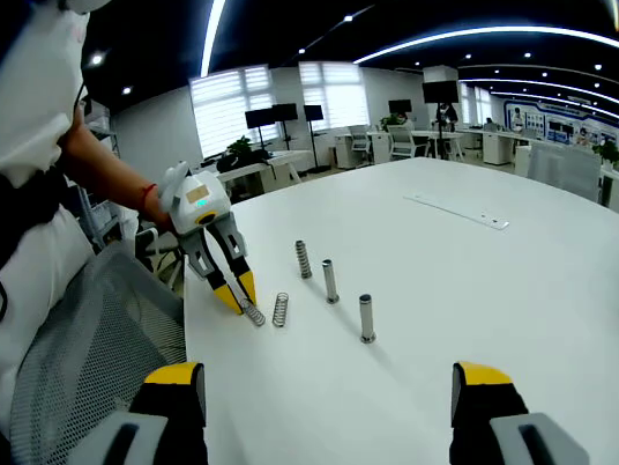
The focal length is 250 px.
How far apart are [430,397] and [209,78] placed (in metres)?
5.28

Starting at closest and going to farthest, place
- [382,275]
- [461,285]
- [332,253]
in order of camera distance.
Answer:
1. [461,285]
2. [382,275]
3. [332,253]

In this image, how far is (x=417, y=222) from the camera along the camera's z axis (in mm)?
482

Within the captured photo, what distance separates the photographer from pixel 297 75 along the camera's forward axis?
443.8 centimetres

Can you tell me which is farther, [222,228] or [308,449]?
[222,228]

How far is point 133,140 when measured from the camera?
3514mm

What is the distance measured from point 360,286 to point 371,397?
171mm

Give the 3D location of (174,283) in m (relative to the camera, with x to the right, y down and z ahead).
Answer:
(-1.236, 0.439, 1.945)

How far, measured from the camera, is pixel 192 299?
377 mm

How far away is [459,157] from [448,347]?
4812 mm

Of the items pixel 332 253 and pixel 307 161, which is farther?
pixel 307 161

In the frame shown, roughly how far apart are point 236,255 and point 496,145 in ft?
19.03

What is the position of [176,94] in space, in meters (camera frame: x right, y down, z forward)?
(-2.601, -2.694, 3.627)

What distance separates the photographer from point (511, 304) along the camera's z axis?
0.725ft

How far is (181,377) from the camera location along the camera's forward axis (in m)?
0.09

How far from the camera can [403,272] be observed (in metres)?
0.34

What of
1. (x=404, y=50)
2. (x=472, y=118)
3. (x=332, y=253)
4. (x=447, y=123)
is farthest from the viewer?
(x=472, y=118)

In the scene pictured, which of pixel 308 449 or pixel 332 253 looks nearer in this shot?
pixel 308 449

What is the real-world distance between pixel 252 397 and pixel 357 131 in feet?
15.97

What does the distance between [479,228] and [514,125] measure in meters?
7.34

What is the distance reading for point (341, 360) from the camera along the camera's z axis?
224 mm

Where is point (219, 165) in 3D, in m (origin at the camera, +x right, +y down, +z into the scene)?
(-0.894, -0.669, 2.255)

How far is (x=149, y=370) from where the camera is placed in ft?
0.73
